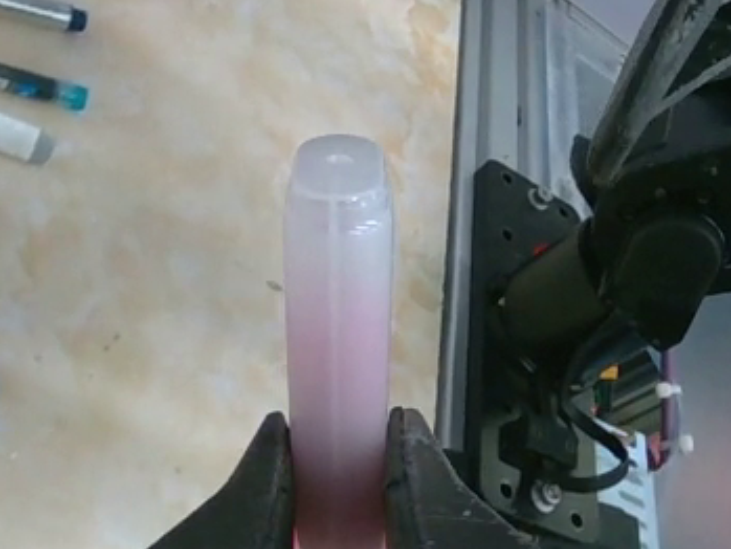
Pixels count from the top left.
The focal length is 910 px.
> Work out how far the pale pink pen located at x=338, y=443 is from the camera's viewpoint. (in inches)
Maybe 4.8in.
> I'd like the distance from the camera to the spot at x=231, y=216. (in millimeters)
It's 371mm away.
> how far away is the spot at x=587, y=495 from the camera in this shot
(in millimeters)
400mm, roughly.
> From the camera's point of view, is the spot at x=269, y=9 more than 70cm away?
No.
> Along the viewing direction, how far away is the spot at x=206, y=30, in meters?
It's about 0.418m away.
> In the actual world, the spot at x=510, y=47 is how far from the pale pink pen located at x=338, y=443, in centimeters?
About 49.2cm.
